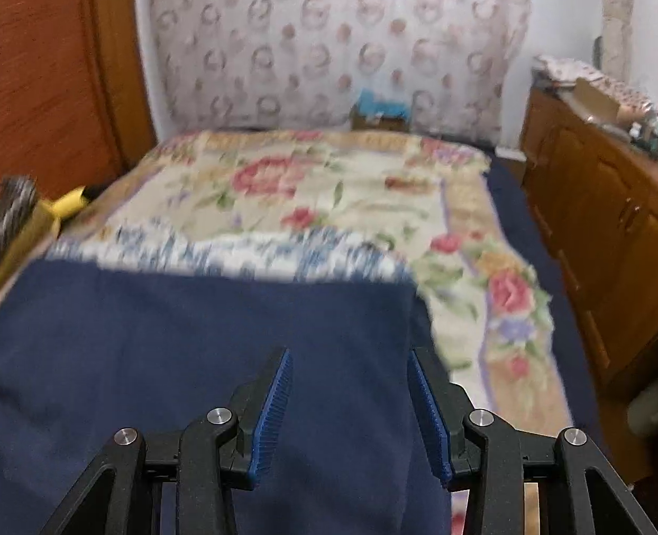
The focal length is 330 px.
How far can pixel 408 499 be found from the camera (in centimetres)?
15.7

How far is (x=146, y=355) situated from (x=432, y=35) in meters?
1.957

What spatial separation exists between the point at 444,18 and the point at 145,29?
190.4 centimetres

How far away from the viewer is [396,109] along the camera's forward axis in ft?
5.488

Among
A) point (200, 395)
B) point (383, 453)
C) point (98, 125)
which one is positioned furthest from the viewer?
point (98, 125)

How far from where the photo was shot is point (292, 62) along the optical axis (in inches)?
65.42

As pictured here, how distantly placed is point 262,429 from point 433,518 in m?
0.156

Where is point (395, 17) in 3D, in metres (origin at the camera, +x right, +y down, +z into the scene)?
(0.345, -1.400, 1.399)

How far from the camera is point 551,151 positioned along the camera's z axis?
1.355 m

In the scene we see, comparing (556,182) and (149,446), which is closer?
(149,446)

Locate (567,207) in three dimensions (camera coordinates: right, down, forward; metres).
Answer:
(1.117, -0.287, 1.216)

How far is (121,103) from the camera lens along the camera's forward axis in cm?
158.2

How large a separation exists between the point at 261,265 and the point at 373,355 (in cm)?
15.0

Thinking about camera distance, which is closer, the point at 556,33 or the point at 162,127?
the point at 556,33

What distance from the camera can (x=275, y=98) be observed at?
1.831 meters

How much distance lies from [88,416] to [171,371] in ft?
0.288

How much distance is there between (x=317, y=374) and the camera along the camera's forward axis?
22.5cm

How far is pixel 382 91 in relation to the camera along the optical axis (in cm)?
171.6

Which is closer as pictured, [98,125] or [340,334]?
[340,334]

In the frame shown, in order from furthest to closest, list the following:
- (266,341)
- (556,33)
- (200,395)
(556,33)
(266,341)
(200,395)

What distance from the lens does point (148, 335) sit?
0.254 m

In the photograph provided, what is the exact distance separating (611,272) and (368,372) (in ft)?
3.985

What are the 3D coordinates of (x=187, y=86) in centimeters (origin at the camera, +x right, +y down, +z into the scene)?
(-97.5, -121.9, 181.5)
